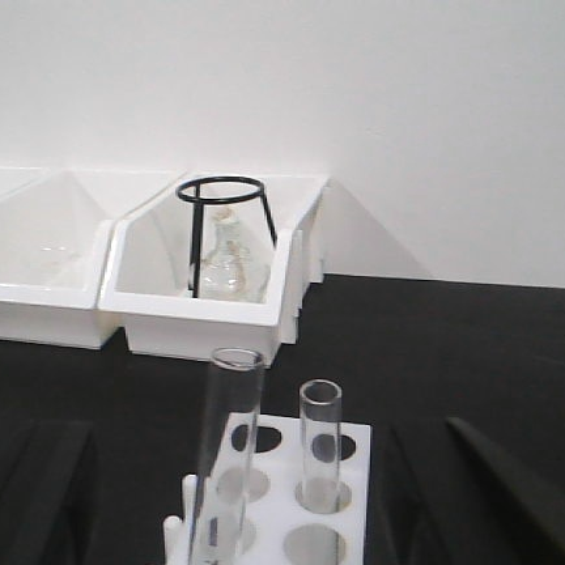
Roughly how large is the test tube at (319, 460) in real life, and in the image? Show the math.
Real size ≈ 5.4 cm
Edge pixels: (319, 513), (321, 379)
Size in the image = √((321 - 319)² + (513 - 379)²) = 134 px
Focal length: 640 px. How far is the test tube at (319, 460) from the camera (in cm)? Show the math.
Distance from the camera = focal length · real size / size in the image = 640 · 5.4 / 134 = 25.8 cm
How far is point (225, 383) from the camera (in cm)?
20.1
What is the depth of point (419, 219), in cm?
66.8
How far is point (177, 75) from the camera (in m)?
0.678
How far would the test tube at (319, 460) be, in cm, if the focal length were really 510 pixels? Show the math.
Distance from the camera = focal length · real size / size in the image = 510 · 5.4 / 134 = 20.6 cm
